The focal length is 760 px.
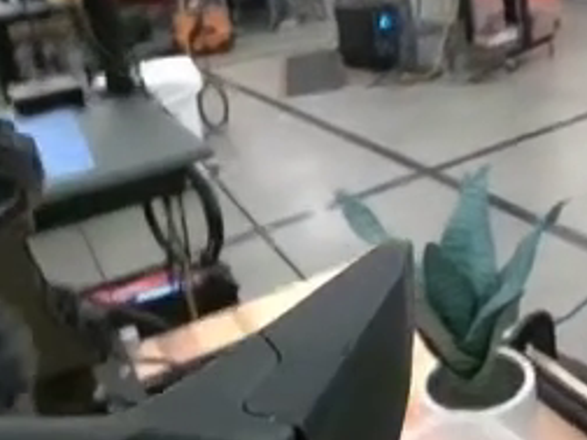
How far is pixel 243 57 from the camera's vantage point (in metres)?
6.77

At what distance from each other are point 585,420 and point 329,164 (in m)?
3.54

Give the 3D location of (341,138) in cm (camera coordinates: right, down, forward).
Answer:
(29.3, -48.5, 456.5)

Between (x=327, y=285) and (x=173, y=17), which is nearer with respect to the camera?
(x=327, y=285)

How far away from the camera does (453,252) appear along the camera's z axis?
0.58 meters

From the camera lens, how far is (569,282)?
2.58 meters

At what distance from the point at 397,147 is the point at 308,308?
4.16 meters

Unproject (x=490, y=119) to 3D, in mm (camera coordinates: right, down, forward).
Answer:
(1165, -592, 4393)

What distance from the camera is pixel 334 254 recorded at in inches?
123.64

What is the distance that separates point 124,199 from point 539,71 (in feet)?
15.25

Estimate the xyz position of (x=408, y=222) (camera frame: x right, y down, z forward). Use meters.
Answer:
(0.501, 0.011, 3.286)

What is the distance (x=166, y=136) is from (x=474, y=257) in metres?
0.74

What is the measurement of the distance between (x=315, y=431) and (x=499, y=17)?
5963 millimetres

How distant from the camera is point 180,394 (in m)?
0.07

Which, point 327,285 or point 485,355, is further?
point 485,355

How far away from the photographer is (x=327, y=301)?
8.6cm

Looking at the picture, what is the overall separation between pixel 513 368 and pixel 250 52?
6.34 metres

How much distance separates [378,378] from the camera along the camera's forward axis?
0.08m

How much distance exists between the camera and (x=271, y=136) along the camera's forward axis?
485.5 cm

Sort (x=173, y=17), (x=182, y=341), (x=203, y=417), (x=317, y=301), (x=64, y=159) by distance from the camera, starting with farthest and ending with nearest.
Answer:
(x=173, y=17)
(x=64, y=159)
(x=182, y=341)
(x=317, y=301)
(x=203, y=417)

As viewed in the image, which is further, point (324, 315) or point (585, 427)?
point (585, 427)

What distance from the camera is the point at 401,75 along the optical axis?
5.65 metres

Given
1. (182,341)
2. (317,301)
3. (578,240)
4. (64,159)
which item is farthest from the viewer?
(578,240)
